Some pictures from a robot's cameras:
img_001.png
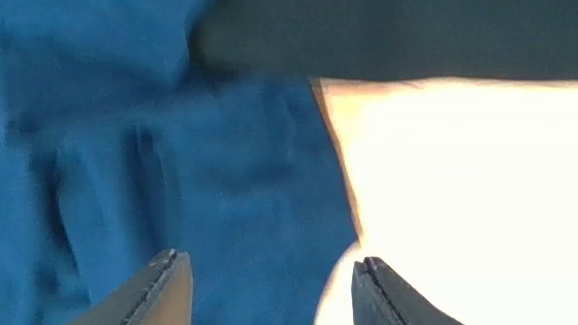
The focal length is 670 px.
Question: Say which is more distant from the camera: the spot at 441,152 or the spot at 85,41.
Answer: spot at 441,152

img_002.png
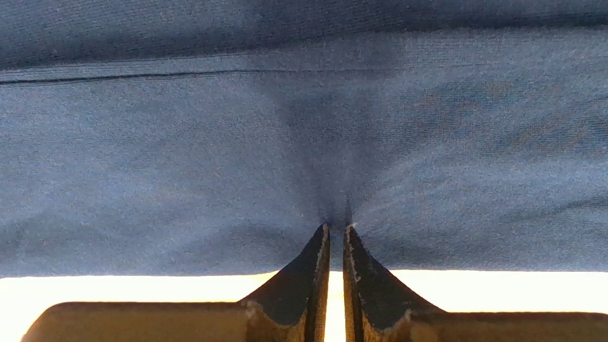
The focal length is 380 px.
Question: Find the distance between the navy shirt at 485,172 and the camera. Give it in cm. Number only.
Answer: 11.1

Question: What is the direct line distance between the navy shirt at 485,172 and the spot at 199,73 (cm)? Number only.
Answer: 8.6

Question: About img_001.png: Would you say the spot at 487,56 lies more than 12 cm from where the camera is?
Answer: Yes

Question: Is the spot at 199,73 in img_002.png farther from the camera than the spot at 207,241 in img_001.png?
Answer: No

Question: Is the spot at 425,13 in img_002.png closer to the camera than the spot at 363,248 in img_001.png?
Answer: Yes

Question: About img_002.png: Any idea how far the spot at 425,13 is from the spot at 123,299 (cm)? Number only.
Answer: 22.5

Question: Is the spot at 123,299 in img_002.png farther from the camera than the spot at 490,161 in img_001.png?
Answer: No

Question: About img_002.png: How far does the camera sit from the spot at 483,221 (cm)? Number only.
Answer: 13.0

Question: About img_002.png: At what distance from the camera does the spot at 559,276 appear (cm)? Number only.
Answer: 16.4

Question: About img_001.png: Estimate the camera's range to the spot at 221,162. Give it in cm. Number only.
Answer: 33.3

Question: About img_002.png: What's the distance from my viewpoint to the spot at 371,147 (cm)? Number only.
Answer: 11.3

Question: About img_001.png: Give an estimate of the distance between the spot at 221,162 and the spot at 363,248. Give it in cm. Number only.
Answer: 8.4

